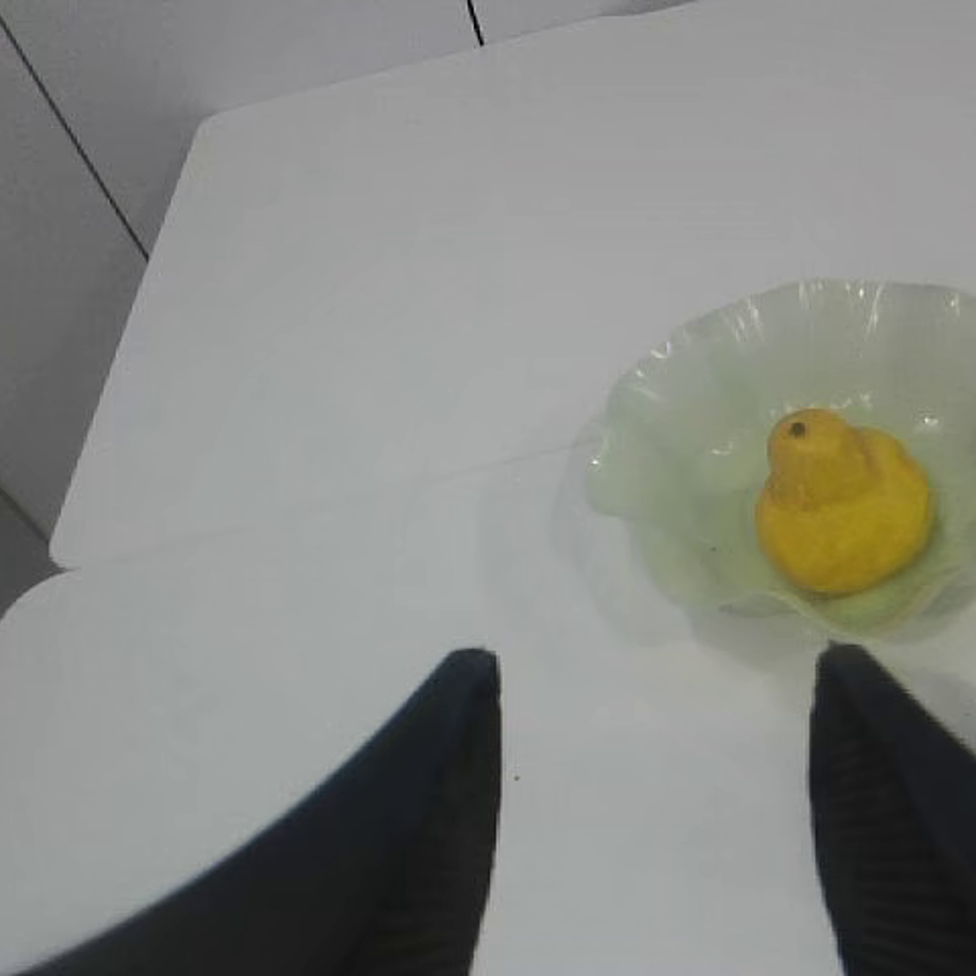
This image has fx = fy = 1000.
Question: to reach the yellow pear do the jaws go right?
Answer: Yep.

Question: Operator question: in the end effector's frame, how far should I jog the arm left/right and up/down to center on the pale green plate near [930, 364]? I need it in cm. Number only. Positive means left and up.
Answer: [-14.0, -6.3]

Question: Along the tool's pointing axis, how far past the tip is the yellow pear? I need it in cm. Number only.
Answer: 26.5

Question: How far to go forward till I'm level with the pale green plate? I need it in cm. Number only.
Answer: 37.7

